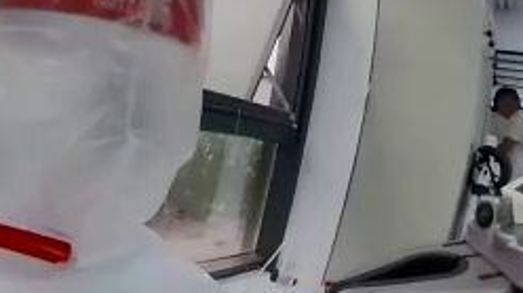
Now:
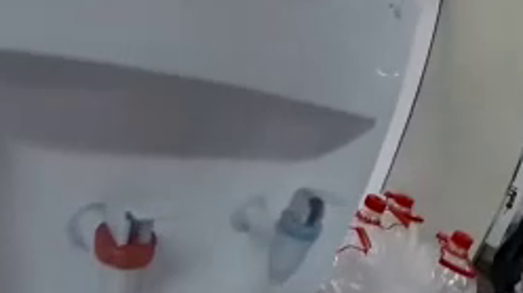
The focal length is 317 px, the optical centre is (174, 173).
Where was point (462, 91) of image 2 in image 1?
[389, 187]
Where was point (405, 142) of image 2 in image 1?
[342, 235]
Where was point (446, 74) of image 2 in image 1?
[373, 172]
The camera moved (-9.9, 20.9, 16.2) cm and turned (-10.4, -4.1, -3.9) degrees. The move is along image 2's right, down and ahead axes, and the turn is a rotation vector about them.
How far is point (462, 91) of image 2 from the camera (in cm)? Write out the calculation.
In image 1: (389, 187)
Lens distortion: too large to triangulate
Depth ≈ 86.8 cm
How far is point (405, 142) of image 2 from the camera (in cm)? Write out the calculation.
In image 1: (342, 235)
Lens distortion: too large to triangulate
Depth ≈ 105.4 cm
